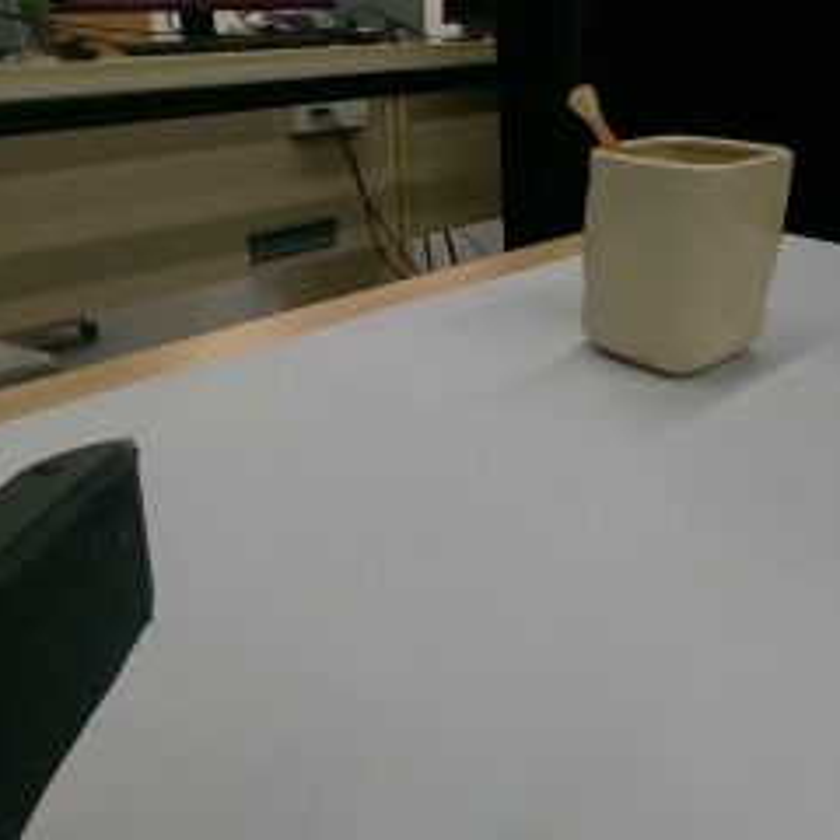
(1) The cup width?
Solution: To grasp the cup, the gripper must open about 9.7cm.
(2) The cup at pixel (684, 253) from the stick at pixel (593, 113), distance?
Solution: The direct distance between the cup and the stick works out to 8.3cm.
